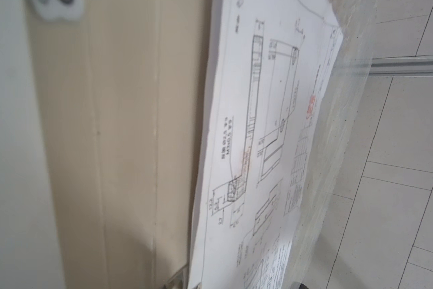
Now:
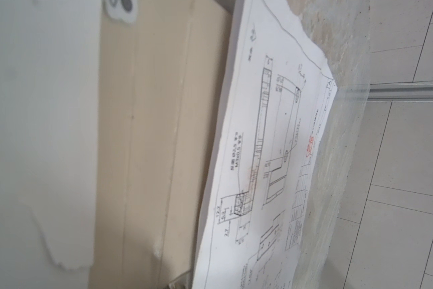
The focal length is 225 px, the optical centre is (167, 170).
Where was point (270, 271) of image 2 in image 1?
[270, 236]
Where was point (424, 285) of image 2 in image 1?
[412, 257]
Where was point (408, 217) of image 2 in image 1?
[401, 192]
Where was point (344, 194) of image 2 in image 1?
[340, 171]
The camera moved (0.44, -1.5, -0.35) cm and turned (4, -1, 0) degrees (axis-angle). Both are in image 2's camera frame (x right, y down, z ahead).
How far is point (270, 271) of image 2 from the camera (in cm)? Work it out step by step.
Match in image 1: (270, 236)
Lens distortion: small, but non-square pixels can throw off triangulation
Estimated depth ≈ 20.4 cm
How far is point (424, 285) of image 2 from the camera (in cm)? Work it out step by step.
Match in image 1: (412, 257)
Lens distortion: small, but non-square pixels can throw off triangulation
Estimated depth ≈ 50.0 cm
